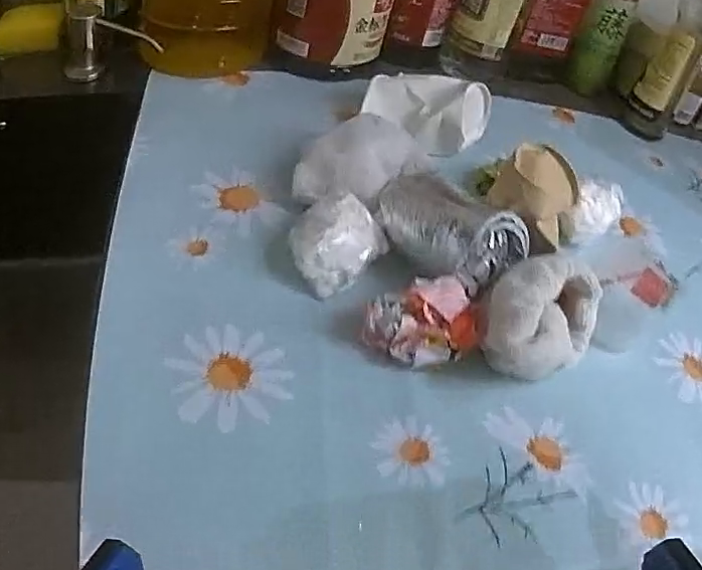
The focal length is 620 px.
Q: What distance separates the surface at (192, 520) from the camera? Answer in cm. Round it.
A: 26cm
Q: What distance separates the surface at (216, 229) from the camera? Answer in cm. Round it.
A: 38cm
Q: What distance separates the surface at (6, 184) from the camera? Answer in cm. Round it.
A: 51cm
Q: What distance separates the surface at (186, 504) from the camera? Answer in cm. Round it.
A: 27cm
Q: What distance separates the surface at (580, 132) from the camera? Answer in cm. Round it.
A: 55cm
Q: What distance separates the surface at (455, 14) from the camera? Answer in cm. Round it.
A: 53cm
